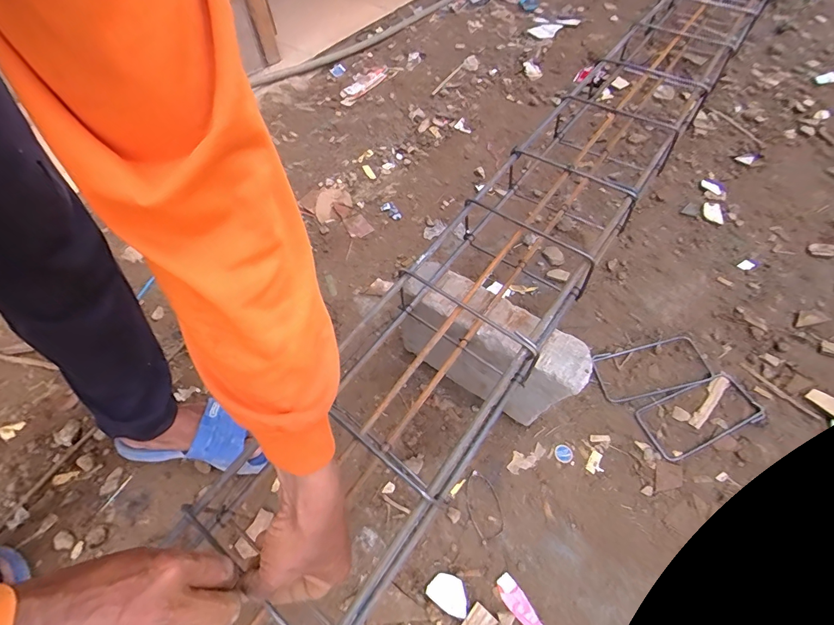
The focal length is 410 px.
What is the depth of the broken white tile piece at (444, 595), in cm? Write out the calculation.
Endpoints: (429, 582), (466, 615)
Real size ≈ 6.8 cm
Size in pixels = √((466 - 429)² + (615 - 582)²) = 50 px
Distance = focal length × real size / size in pixels = 410 × 6.8 / 50 = 55.8 cm
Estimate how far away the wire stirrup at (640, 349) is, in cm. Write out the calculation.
Endpoints: (595, 382), (705, 357)
Real size ≈ 20.1 cm
Size in pixels = √((705 - 595)² + (382 - 357)²) = 113 px
Distance = focal length × real size / size in pixels = 410 × 20.1 / 113 = 72.9 cm
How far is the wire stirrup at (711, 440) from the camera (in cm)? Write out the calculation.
Endpoints: (648, 441), (746, 391)
Real size ≈ 18.4 cm
Size in pixels = √((746 - 648)² + (441 - 391)²) = 110 px
Distance = focal length × real size / size in pixels = 410 × 18.4 / 110 = 68.6 cm
